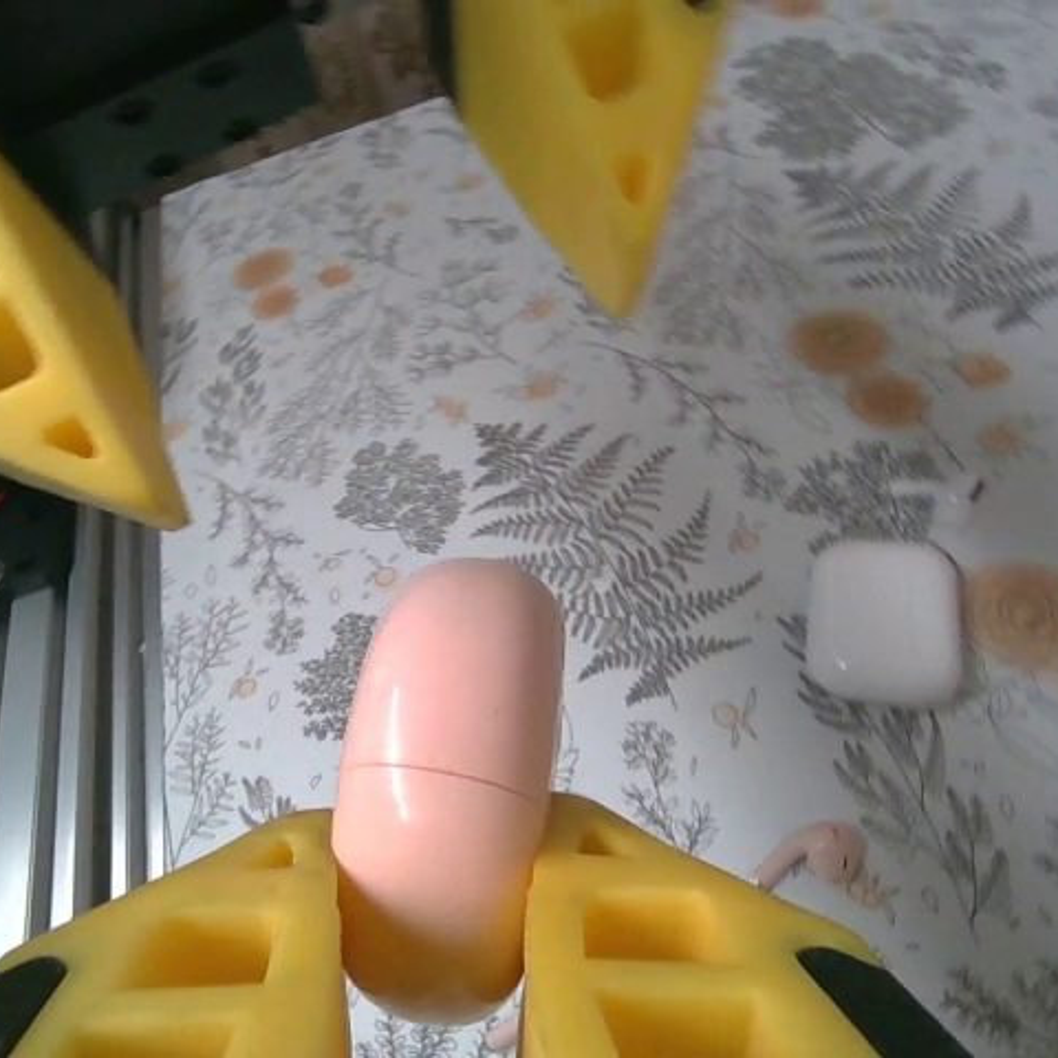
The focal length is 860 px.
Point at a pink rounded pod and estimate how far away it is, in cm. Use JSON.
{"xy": [452, 772], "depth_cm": 7.3}
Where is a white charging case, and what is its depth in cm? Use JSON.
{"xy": [889, 624], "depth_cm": 27.2}
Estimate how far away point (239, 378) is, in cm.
47.2
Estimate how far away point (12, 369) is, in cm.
11.1
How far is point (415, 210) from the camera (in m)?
0.530
